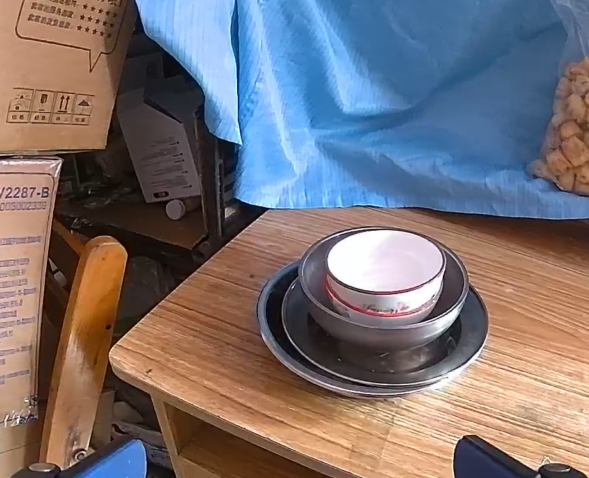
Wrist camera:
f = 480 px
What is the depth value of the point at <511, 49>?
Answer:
20.9 in
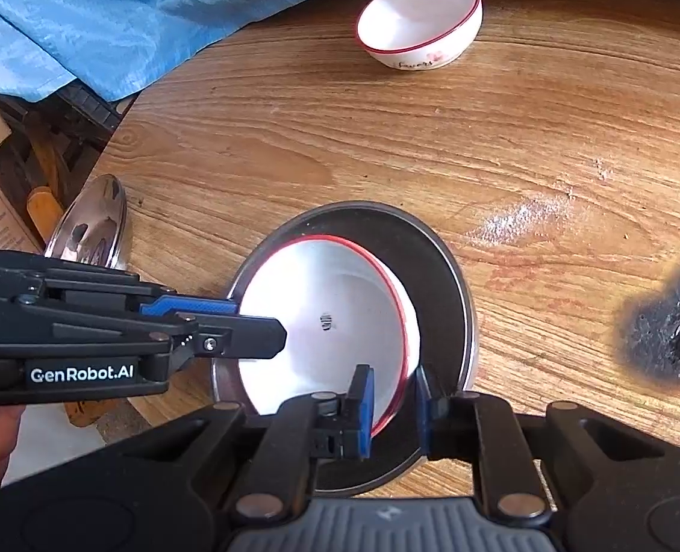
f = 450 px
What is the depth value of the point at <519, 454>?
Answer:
2.6 in
